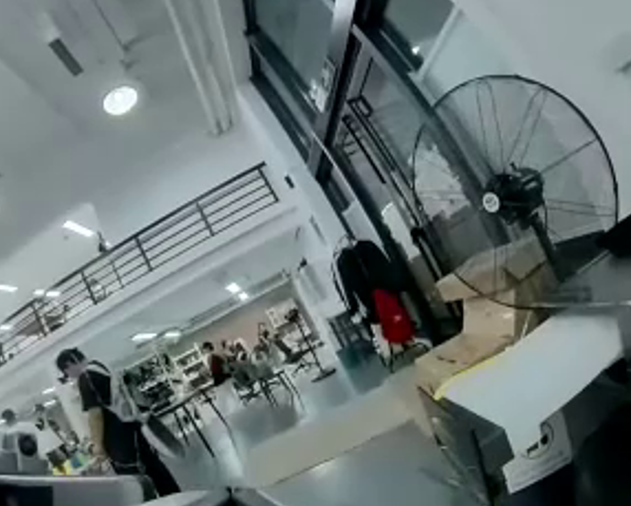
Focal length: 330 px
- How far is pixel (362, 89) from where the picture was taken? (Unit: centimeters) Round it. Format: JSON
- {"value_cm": 292}
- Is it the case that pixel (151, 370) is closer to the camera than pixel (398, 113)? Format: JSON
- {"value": false}
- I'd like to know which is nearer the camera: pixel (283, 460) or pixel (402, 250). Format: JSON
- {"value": "pixel (283, 460)"}
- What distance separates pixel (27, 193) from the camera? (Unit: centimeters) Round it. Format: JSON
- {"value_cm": 440}
